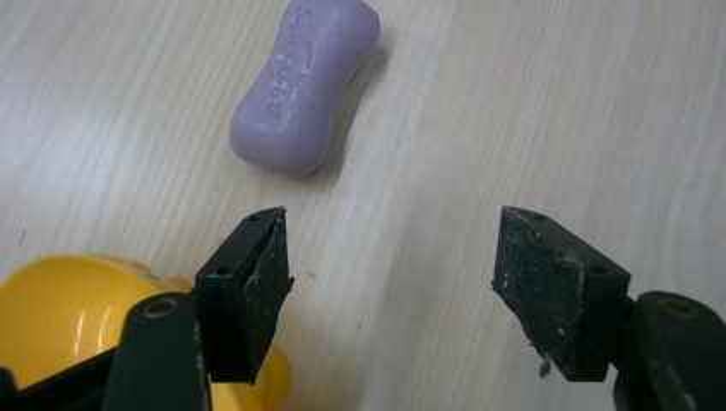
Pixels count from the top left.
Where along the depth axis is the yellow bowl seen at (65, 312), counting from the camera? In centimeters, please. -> Estimated at 15.8 centimetres.
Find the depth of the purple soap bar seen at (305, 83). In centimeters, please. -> Its depth is about 16.7 centimetres.
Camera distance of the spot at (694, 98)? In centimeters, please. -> About 16.1 centimetres from the camera.
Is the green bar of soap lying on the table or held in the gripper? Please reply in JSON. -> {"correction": "the bar of soap is purple, not green", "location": "lying on the table"}
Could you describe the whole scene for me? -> A pale, wood-grained surface is seen from above, with a purple bar of soap lying near the top. Two worn black gripper jaws reach in from the bottom with an open gap between them. A shiny yellow bowl-like object sits at the lower left, partly hidden by the left jaw.
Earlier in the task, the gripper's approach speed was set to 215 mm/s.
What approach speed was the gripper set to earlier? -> 215 mm/s
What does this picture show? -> It shows an open black gripper over a light wood-grained surface, with a purple soap bar and a yellow bowl-like object nearby.
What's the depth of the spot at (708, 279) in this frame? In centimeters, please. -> Around 14.3 centimetres.
